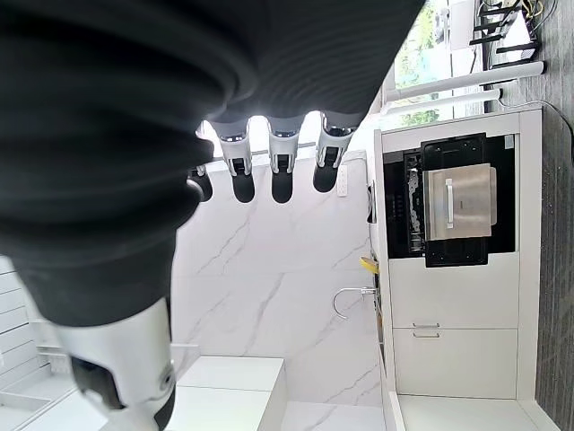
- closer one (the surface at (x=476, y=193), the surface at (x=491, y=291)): The surface at (x=476, y=193)
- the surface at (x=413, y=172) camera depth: 4.6 ft
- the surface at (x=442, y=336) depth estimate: 4.9 ft
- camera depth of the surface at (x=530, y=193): 4.3 ft
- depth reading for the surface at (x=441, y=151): 4.2 ft
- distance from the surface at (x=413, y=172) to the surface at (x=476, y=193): 1.1 ft
